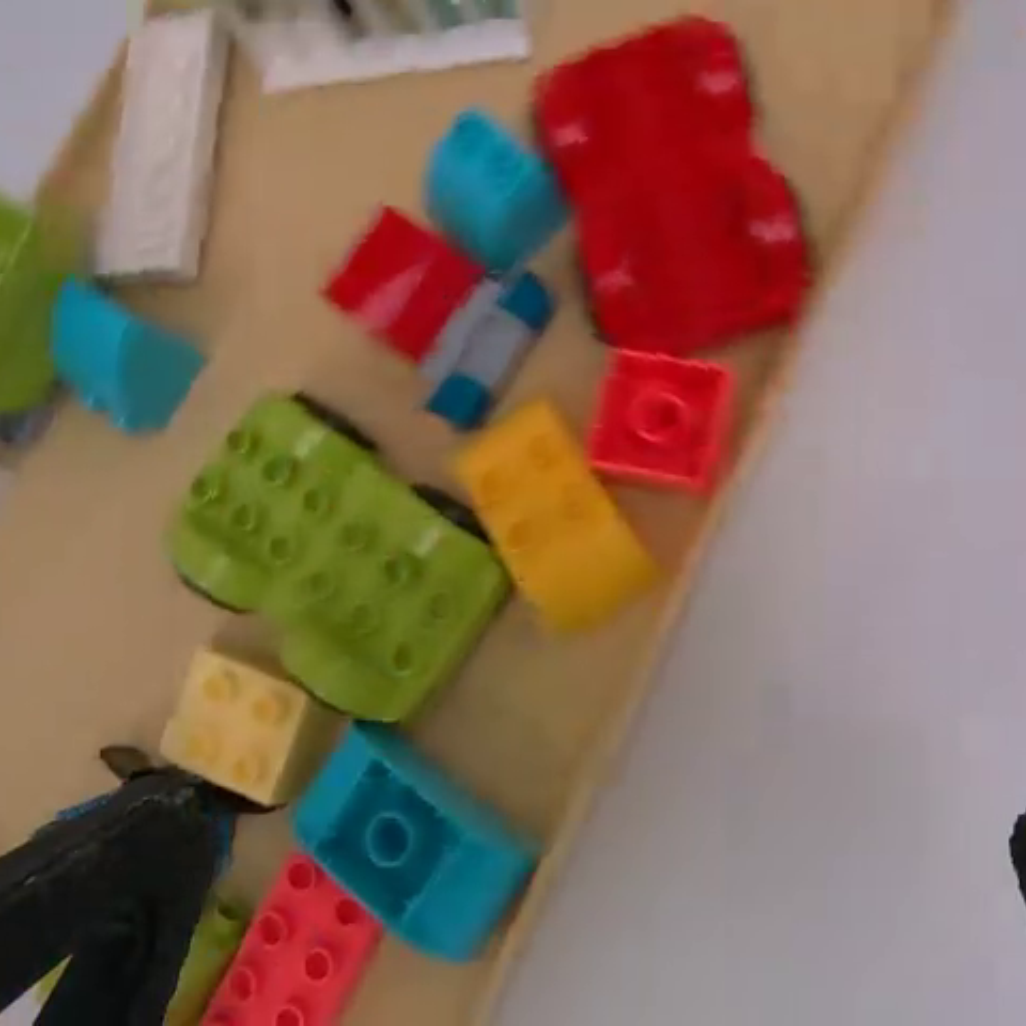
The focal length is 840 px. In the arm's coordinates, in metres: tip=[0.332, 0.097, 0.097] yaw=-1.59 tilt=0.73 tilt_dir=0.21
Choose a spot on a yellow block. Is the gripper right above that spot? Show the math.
Yellow block: at (552, 514)
Spot straight below the gripper: (708, 772)
Error right in the image ≈ -0.036 m
Error up in the image ≈ 0.064 m
Image right, in the arm's axes = (cos(yaw), sin(yaw)) = (cos(-1.59), sin(-1.59)) = (-0.019, -1.000)
Image up, in the arm's axes = (-sin(yaw), cos(yaw)) = (1.000, -0.019)
Move = error right * image right + error up * image up = -0.036 * (-0.019, -1.000) + 0.064 * (1.000, -0.019) = (0.065, 0.035) m
Goal = tip + move = (0.332, 0.097) + (0.065, 0.035) = (0.397, 0.132) m
Distance to move = sqrt(0.065^2 + 0.035^2) = 0.074 m
Lined up (within 0.02 m)? 0.074 >= 0.02, so no
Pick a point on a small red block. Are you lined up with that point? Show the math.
Small red block: at (663, 420)
Spot straight below the gripper: (708, 772)
Error right in the image ≈ -0.007 m
Error up in the image ≈ 0.087 m
Image right, in the arm's axes = (cos(yaw), sin(yaw)) = (cos(-1.59), sin(-1.59)) = (-0.019, -1.000)
Image up, in the arm's axes = (-sin(yaw), cos(yaw)) = (1.000, -0.019)
Move = error right * image right + error up * image up = -0.007 * (-0.019, -1.000) + 0.087 * (1.000, -0.019) = (0.087, 0.005) m
Goal = tip + move = (0.332, 0.097) + (0.087, 0.005) = (0.419, 0.102) m
Distance to move = sqrt(0.087^2 + 0.005^2) = 0.087 m
Lined up (within 0.02 m)? 0.087 >= 0.02, so no
